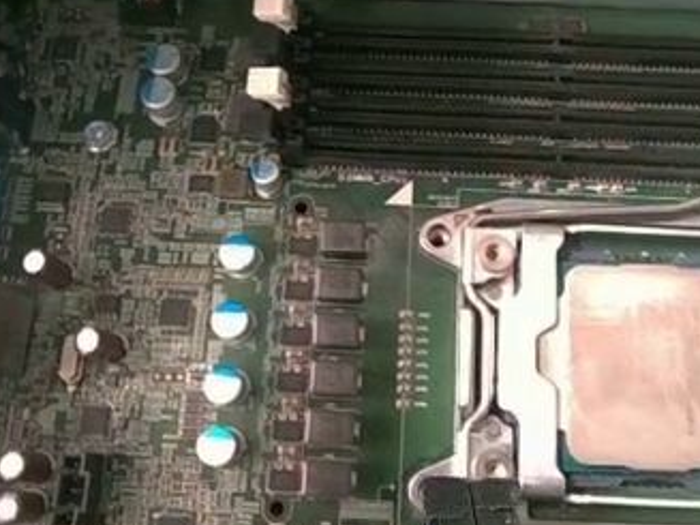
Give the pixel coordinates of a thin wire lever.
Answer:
(632,213)

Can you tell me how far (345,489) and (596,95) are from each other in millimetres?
108

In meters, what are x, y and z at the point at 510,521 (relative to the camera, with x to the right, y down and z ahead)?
(0.026, 0.041, 0.137)

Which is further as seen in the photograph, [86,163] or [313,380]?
[86,163]

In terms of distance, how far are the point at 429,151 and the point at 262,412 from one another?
70 millimetres

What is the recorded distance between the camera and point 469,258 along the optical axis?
189mm

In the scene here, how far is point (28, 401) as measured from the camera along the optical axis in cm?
19.3

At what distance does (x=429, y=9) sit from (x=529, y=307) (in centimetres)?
8.0

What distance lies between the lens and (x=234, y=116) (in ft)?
0.637

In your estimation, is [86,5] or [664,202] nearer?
[664,202]

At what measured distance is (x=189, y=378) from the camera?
7.56 inches

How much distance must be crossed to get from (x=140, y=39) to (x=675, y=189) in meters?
0.136

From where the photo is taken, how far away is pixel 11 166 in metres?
0.206

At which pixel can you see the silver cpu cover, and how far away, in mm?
[510,382], 182 mm

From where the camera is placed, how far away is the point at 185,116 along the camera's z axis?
0.679ft

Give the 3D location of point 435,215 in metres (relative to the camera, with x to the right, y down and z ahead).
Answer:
(0.020, -0.011, 0.198)

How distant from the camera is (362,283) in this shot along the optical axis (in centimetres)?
19.3

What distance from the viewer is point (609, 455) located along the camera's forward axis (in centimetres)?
17.6
